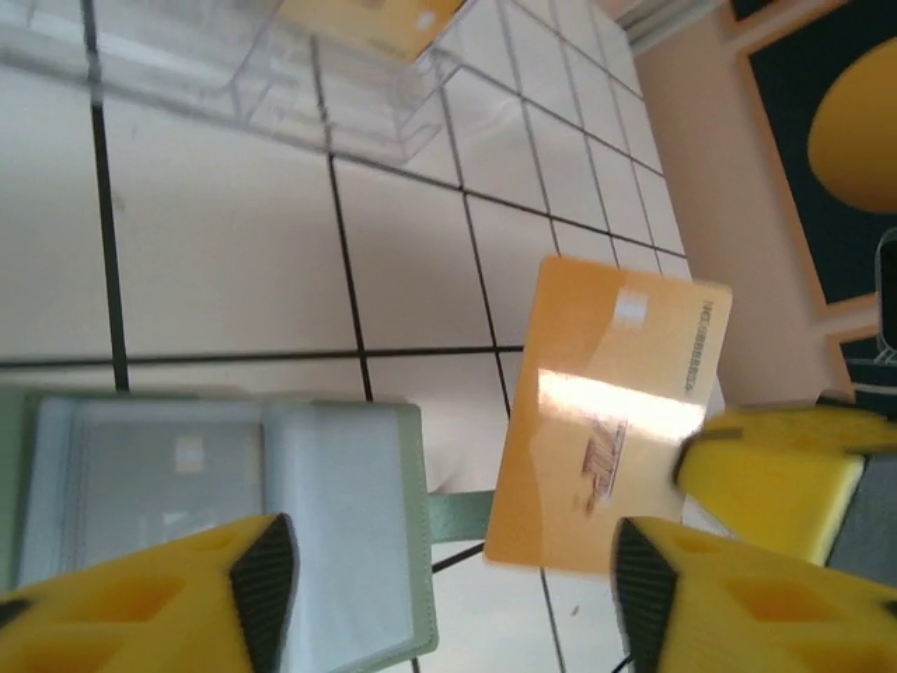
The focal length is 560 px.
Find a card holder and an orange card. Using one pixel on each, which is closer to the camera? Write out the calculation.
Card holder: at (324, 520), depth: about 20.6 cm
Orange card: at (610, 412), depth: about 14.9 cm
Depths: 14.9 < 20.6
Answer: orange card
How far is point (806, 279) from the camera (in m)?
0.595
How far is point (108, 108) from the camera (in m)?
0.194
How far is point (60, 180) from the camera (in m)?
0.177
